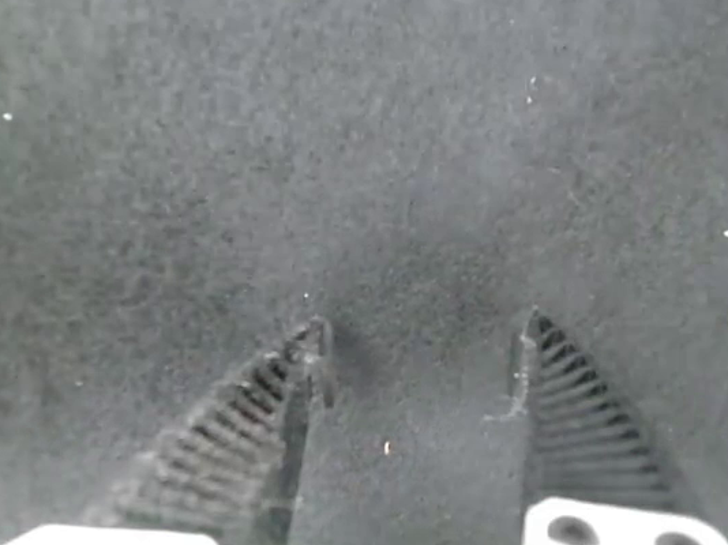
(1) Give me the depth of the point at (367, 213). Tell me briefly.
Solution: About 11.9 cm.
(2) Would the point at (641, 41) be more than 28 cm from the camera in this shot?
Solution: No
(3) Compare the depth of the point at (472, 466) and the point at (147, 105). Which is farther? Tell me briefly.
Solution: That would be the point at (472, 466).
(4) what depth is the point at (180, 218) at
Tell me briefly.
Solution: The point at (180, 218) sits about 11.7 cm away.
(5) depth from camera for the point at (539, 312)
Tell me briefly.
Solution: 12.5 cm from the camera.
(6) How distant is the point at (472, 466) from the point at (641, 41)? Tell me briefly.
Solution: I get 9.3 cm.
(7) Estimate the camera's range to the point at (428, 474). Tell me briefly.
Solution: Its depth is about 13.7 cm.
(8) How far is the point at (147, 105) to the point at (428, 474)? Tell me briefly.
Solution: I'd say 9.5 cm.
